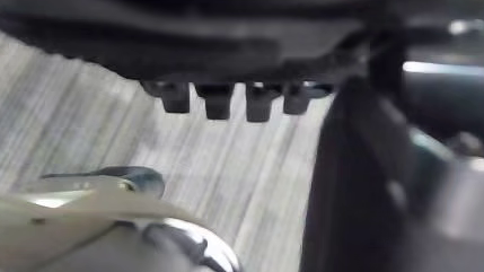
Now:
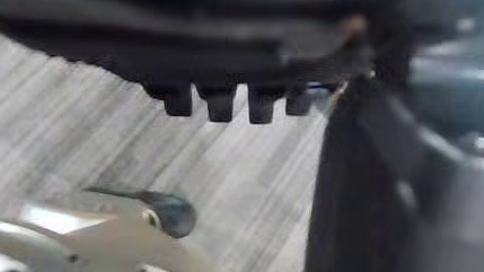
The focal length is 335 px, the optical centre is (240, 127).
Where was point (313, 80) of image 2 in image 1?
on the gripper
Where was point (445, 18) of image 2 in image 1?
moved
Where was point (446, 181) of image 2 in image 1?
on the gripper
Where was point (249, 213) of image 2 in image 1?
hidden
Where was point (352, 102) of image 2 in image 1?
on the gripper
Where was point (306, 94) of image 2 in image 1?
on the gripper
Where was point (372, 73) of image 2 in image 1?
on the gripper
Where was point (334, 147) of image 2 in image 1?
on the gripper
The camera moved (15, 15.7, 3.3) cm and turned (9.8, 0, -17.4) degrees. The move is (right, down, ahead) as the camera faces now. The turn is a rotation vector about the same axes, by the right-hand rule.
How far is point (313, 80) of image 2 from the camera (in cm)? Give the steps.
In image 1: it moves with the camera, so can't triangulate
Estimated depth ≈ 6.9 cm
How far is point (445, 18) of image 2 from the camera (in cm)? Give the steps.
In image 1: it moved, so can't triangulate
Estimated depth ≈ 4.9 cm
